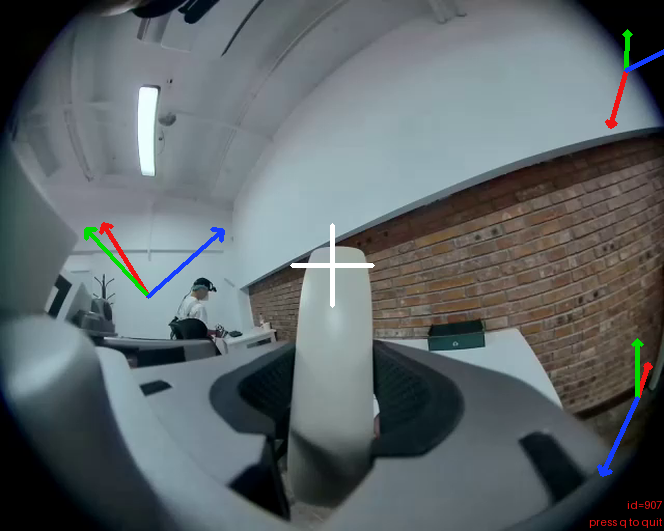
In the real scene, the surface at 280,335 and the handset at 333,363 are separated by 1990mm, point to point.
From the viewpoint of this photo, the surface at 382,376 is 77mm away.
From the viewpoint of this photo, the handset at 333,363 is 80mm away.
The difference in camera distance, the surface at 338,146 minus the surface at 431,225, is 194mm.
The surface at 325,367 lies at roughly 79mm from the camera.
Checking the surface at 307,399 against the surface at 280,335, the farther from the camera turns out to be the surface at 280,335.
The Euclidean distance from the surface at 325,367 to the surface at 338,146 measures 1213mm.
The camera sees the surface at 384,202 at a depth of 749mm.
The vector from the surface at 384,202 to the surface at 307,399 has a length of 827mm.
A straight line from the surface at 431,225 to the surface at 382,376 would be 849mm long.
